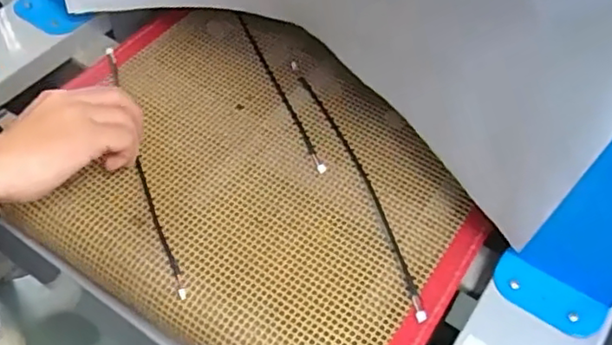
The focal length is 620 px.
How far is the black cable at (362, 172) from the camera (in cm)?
52.5
